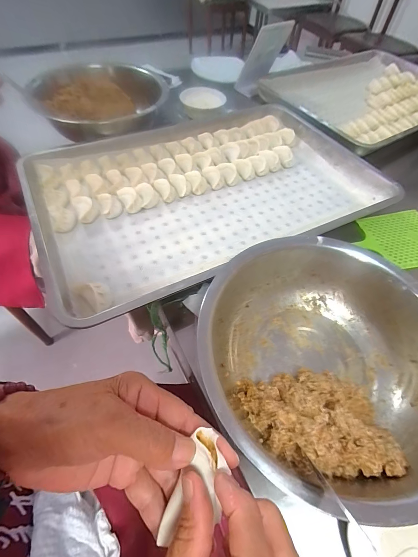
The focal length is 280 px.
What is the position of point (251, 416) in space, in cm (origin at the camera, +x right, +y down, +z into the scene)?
(4.6, 14.8, 30.2)

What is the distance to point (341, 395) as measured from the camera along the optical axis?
29.2cm

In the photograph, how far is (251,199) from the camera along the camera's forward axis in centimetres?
52.2

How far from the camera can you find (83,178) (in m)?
0.503

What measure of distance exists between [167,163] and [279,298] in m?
0.349

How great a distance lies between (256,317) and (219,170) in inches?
12.10

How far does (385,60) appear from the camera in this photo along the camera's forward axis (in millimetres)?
898

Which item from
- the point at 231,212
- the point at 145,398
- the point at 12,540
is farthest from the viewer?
the point at 231,212

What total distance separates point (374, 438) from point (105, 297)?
33.3cm

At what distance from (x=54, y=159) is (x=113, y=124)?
131 millimetres

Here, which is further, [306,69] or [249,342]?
[306,69]

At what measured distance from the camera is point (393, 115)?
716 mm

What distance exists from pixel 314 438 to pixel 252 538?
14.7 cm

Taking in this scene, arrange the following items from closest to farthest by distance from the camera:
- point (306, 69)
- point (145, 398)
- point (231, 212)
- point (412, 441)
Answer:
point (145, 398), point (412, 441), point (231, 212), point (306, 69)

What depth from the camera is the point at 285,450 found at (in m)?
0.260

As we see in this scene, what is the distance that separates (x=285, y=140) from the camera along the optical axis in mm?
613

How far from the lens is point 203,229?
469mm

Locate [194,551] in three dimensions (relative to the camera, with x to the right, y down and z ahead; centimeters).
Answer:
(-0.8, 14.4, 14.9)

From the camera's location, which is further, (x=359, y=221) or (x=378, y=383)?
(x=359, y=221)

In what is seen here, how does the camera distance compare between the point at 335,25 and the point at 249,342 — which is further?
the point at 335,25

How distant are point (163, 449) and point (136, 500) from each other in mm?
56

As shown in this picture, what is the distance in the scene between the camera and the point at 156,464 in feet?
0.555

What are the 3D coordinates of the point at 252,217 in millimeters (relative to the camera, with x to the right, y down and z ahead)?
(78, -108, 493)
